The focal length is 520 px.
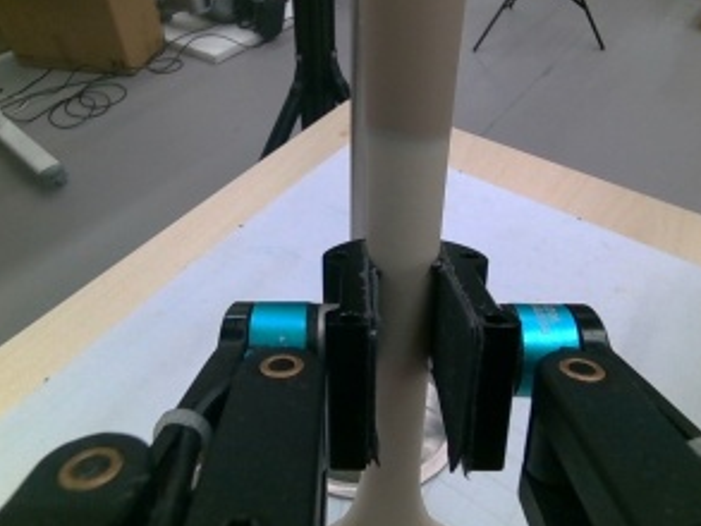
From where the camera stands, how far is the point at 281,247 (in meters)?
0.469

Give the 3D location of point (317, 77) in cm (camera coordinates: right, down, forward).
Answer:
(-8.9, -49.0, 136.9)

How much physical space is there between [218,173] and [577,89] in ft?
4.602

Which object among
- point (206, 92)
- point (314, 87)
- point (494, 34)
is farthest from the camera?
point (494, 34)

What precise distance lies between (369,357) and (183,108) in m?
1.980

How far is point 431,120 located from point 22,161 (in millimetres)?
1799

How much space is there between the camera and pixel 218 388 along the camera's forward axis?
7.2 cm

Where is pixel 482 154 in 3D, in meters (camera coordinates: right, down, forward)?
(0.151, -0.125, 0.595)

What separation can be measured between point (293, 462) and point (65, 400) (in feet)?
1.216

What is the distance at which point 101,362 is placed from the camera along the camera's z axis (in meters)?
0.382

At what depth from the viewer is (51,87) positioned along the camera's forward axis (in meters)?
1.989

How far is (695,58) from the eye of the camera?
2201 millimetres

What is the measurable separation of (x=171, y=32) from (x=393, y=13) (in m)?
2.511

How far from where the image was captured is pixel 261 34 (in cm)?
224.1

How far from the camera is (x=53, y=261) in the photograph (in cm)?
134.5

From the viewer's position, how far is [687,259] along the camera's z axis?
1.569ft

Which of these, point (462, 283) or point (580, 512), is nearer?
point (580, 512)

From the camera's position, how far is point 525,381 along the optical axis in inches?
3.06

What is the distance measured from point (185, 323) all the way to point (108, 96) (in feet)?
6.027

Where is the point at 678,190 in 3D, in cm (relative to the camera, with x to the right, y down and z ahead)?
(99.7, -22.2, 157.1)

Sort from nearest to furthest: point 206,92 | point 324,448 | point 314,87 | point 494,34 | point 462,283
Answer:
point 324,448
point 462,283
point 314,87
point 206,92
point 494,34

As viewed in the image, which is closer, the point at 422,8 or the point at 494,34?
the point at 422,8

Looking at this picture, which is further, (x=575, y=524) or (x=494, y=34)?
(x=494, y=34)
